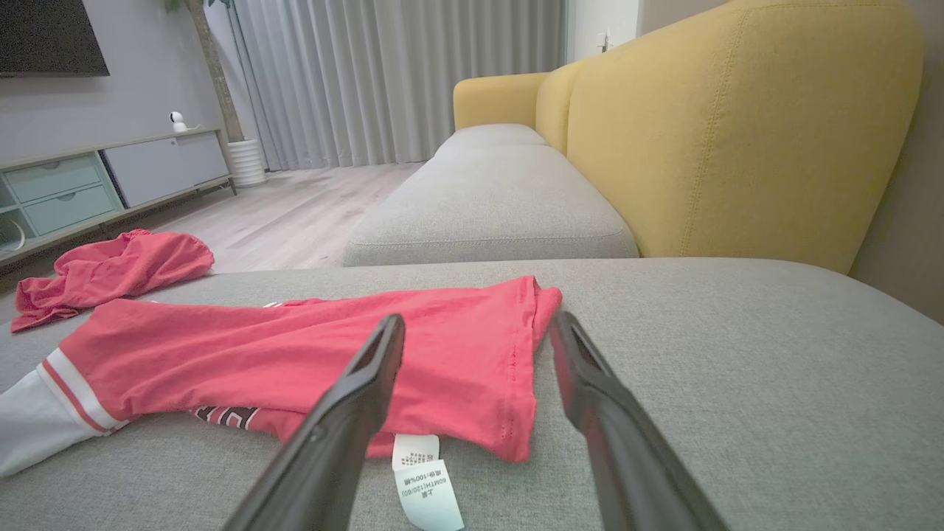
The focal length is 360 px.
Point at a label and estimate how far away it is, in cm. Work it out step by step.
Position in the image: (424, 484)
Opposite edges: (402, 507), (453, 492)
Apparent span = sqrt((453 - 402)**2 + (507 - 492)**2) = 53 px
Physical span ~ 2.5 cm
Distance = focal length * physical span / apparent span = 360 * 2.5 / 53 = 17.0 cm
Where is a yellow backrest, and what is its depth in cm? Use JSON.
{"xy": [742, 111], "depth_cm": 47.1}
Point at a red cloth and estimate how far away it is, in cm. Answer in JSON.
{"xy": [116, 268], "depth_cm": 43.5}
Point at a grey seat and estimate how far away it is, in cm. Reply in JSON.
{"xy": [778, 363], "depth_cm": 25.1}
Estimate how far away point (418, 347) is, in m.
0.250
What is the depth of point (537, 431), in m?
0.212
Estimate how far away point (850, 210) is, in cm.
50.9
